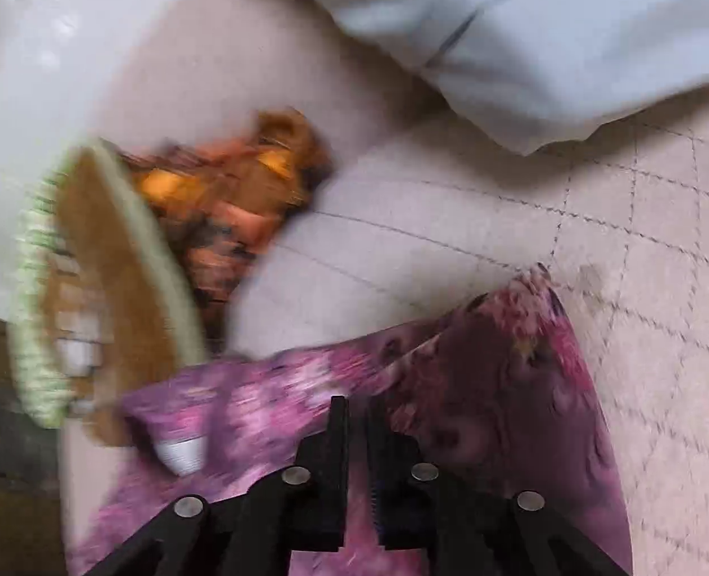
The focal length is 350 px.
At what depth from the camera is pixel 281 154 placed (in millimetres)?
233

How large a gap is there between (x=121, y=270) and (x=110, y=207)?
0.055 meters

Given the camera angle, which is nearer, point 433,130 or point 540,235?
point 540,235

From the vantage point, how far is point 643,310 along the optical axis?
0.098 meters

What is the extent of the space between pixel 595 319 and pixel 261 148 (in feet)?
0.759

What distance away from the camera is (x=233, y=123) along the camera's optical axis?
239 millimetres

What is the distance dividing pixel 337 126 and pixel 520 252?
174 mm

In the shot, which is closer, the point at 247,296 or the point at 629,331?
the point at 629,331

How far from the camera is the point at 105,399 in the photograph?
0.289m

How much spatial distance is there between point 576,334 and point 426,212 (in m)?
0.106

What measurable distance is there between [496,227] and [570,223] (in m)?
0.037

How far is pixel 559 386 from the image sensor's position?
0.096 metres

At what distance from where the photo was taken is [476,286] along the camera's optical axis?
15.0 centimetres

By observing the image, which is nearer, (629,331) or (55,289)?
(629,331)

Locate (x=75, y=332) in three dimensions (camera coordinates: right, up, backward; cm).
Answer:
(-35.7, -4.9, -33.7)

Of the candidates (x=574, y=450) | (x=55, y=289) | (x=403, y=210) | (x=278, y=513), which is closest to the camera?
(x=278, y=513)

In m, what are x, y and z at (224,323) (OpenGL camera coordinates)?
(-0.102, -0.027, -0.258)

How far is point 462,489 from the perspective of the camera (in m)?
0.068

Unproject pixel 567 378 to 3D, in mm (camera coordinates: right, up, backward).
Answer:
(70, -28, -96)

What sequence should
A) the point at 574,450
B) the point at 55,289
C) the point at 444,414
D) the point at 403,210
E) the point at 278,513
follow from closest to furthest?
1. the point at 278,513
2. the point at 574,450
3. the point at 444,414
4. the point at 403,210
5. the point at 55,289

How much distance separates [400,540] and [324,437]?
4.0cm

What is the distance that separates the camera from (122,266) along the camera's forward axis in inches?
8.82

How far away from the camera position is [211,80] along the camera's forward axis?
0.221 m
